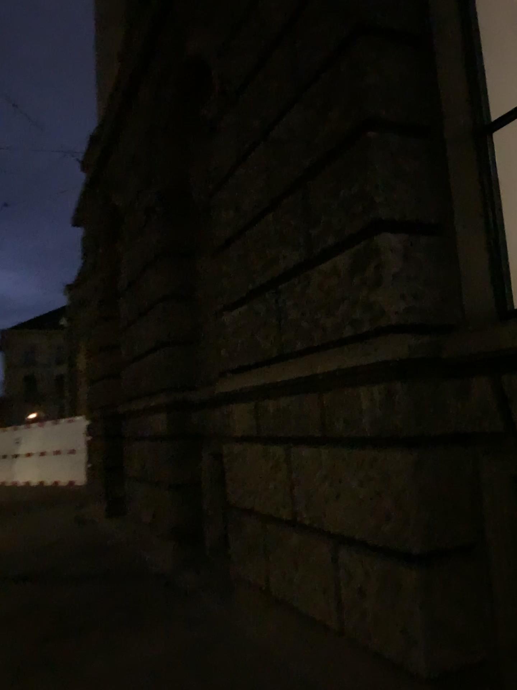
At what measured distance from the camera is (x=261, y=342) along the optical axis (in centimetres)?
390

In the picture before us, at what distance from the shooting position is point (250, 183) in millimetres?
4059

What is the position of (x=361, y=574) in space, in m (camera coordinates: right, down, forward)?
(0.52, 1.18, 2.88)

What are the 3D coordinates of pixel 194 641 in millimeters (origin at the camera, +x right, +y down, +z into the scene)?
(-433, 2072, 3932)

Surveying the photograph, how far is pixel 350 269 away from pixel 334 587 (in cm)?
170

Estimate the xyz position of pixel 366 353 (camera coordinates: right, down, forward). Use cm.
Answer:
(55, 8, 289)

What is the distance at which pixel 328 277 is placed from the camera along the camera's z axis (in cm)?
316

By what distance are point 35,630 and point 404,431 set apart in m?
3.33

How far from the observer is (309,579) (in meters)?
3.32

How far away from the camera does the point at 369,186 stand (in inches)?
113

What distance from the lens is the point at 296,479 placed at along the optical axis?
347 centimetres

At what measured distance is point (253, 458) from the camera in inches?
159

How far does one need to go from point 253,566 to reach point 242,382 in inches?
51.1

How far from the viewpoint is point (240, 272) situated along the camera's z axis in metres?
4.21

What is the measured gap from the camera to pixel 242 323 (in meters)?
4.18

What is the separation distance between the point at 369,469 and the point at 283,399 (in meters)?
0.88
